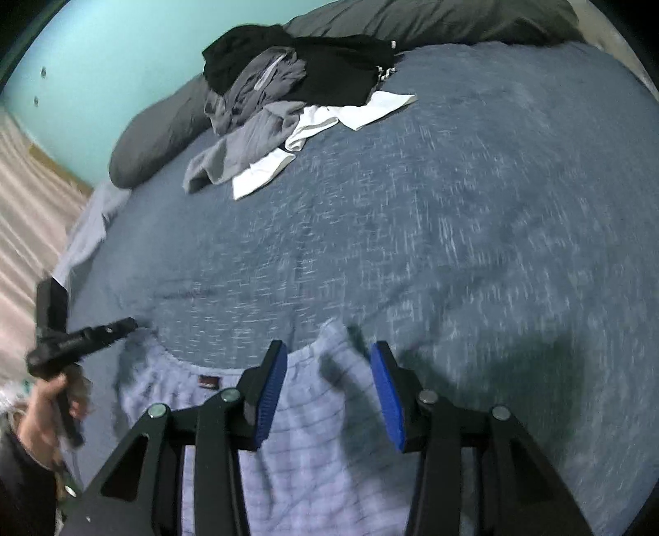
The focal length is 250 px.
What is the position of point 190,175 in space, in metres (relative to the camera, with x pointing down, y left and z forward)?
(-0.200, 0.260, 0.390)

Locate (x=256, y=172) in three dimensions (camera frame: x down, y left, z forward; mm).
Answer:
(-159, 106, 333)

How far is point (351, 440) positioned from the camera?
0.134 meters

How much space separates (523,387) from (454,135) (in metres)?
0.252

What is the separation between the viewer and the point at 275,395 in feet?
0.319

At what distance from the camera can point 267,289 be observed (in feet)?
0.739

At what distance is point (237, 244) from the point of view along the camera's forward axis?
0.278m

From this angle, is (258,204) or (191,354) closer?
(191,354)

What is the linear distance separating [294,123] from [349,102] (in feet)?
0.316

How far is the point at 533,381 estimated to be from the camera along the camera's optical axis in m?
0.107

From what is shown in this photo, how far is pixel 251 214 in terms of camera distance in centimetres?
29.5

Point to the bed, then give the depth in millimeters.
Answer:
(474,231), 166 millimeters

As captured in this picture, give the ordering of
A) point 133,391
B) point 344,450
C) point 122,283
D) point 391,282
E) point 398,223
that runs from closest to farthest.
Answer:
point 344,450
point 391,282
point 398,223
point 133,391
point 122,283

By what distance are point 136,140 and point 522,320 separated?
1.159 metres

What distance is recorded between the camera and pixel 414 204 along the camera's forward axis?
0.201 meters

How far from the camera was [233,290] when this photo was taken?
0.802ft

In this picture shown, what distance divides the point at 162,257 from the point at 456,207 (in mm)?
430

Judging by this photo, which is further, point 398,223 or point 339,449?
point 398,223
